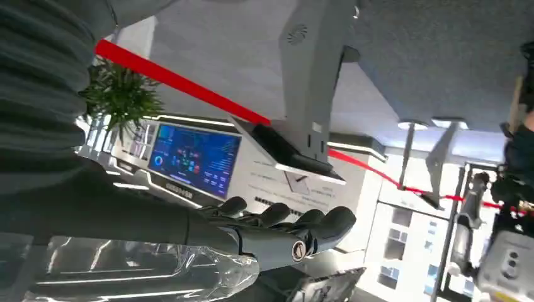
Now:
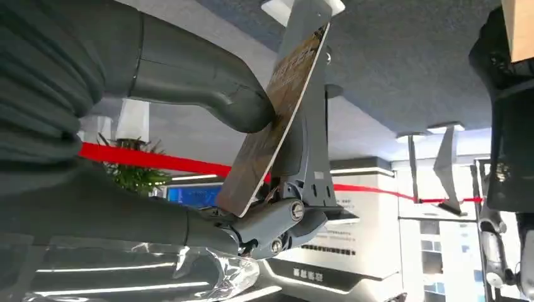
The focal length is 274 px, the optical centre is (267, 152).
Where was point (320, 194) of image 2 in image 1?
[313, 146]
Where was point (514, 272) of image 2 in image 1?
[473, 266]
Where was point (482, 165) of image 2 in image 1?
[470, 169]
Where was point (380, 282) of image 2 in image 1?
[344, 254]
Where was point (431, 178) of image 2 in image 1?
[420, 170]
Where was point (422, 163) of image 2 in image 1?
[415, 154]
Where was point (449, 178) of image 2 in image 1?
[438, 174]
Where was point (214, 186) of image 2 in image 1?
[204, 132]
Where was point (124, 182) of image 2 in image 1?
[115, 101]
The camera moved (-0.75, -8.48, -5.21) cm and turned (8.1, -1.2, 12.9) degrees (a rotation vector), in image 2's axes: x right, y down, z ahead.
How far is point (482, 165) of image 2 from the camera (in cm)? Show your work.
Match in image 1: (470, 169)
Lens distortion: small
Corrected for the turn = (470, 169) rotated by (-8.1, 1.2, -12.9) degrees = (483, 161)
Disparity in y = 161 − 165 = -4 px, too small to triangulate
Estimated depth ≈ 456.7 cm
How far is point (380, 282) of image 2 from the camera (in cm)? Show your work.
Match in image 1: (344, 254)
Lens distortion: small
Corrected for the turn = (344, 254) rotated by (-8.1, 1.2, -12.9) degrees = (382, 279)
Disparity in y = 279 − 282 = -3 px, too small to triangulate
Estimated depth ≈ 446.5 cm
